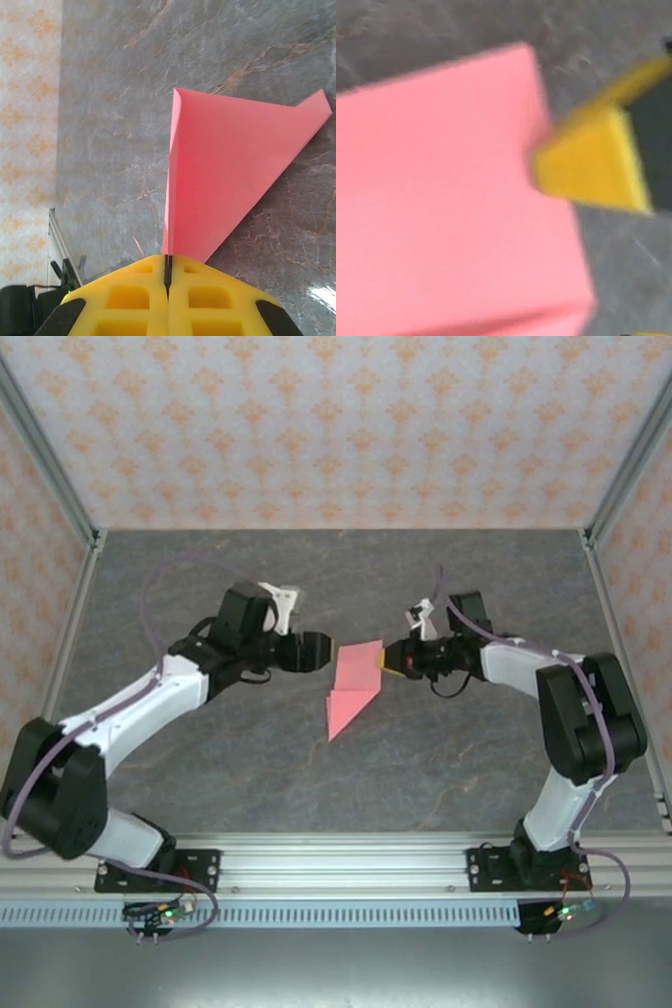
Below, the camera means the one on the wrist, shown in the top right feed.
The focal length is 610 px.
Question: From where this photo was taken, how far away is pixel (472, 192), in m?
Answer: 0.217 meters.

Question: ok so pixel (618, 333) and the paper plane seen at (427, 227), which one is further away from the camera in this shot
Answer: Pixel (618, 333).

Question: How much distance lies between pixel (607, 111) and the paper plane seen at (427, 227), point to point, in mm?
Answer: 72 millimeters.

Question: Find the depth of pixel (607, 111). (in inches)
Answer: 8.0 inches.

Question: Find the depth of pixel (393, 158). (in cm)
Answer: 21.1 centimeters.

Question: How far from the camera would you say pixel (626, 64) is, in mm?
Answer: 392 millimeters.

